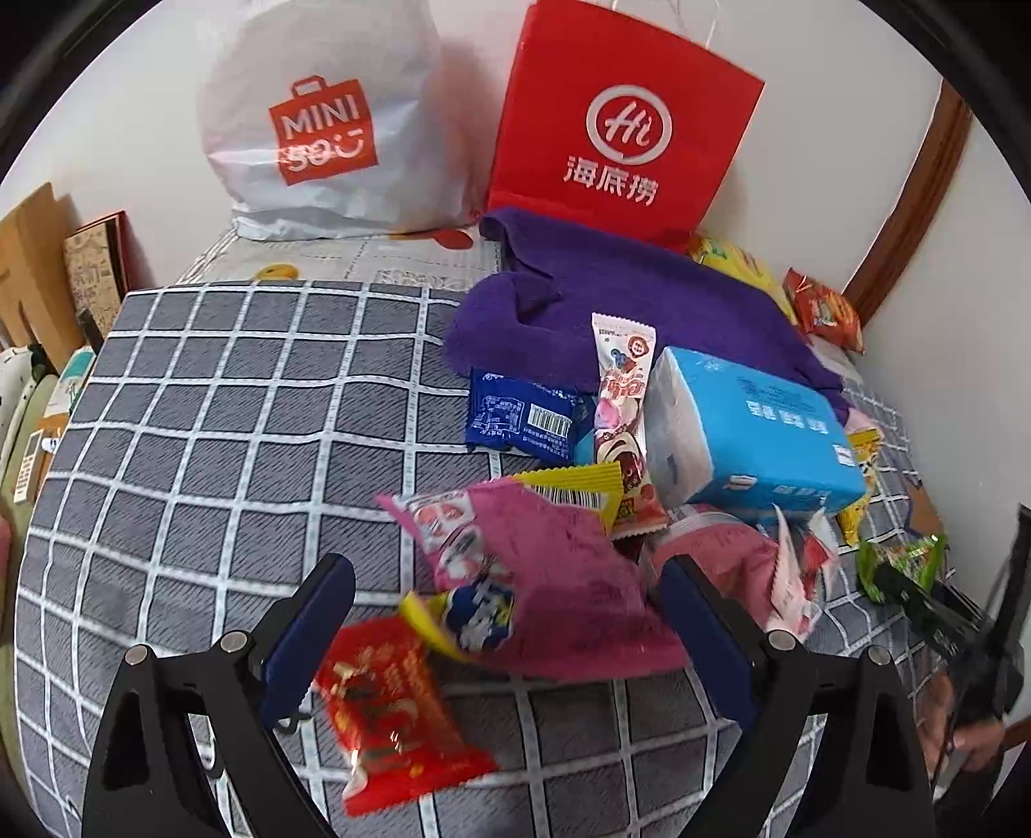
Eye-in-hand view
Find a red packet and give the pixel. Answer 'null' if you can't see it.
(386, 702)

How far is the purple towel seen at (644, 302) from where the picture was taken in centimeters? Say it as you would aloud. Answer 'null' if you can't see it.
Thirty-three centimetres

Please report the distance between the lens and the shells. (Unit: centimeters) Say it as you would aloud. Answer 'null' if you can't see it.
null

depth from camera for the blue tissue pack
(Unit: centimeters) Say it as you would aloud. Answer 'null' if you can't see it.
Seventeen centimetres

